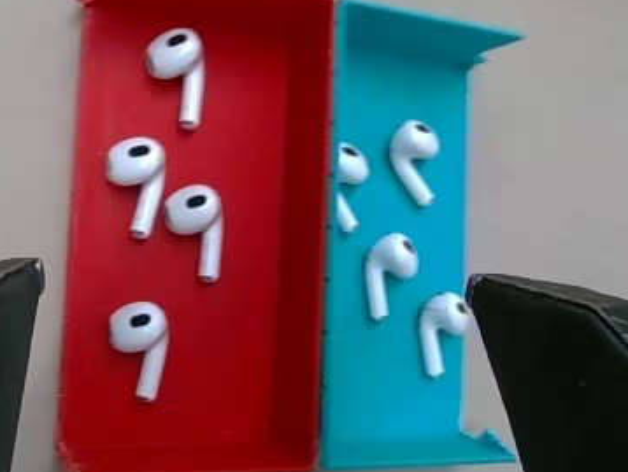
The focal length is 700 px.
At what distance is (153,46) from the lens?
206 mm

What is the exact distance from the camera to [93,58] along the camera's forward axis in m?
0.20

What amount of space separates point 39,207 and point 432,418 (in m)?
0.15

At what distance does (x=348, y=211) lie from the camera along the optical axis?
0.766 feet

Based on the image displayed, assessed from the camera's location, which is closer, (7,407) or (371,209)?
(7,407)

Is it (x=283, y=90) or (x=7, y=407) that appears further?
(x=283, y=90)

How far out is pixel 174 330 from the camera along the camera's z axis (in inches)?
8.21

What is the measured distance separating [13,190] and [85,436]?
2.97 inches

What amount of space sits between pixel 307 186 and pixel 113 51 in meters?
0.07

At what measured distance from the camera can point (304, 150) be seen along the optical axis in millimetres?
219

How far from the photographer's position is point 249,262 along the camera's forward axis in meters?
0.22

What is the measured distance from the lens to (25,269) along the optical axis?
9.4 cm

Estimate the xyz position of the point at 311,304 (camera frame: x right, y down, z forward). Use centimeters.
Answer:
(-0.1, 2.0, 20.6)

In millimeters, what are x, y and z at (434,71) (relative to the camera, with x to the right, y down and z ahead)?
(42, -59, 256)

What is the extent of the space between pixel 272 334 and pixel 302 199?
0.04m

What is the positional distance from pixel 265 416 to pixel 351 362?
35mm

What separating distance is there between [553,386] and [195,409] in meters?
0.14

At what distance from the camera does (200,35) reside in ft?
0.71

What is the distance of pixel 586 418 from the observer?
0.08 m

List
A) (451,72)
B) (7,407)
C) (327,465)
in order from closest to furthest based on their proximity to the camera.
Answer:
(7,407) → (327,465) → (451,72)

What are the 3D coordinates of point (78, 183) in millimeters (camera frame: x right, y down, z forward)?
(-71, -16, 201)

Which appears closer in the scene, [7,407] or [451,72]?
[7,407]

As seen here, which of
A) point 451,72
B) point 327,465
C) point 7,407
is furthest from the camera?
point 451,72
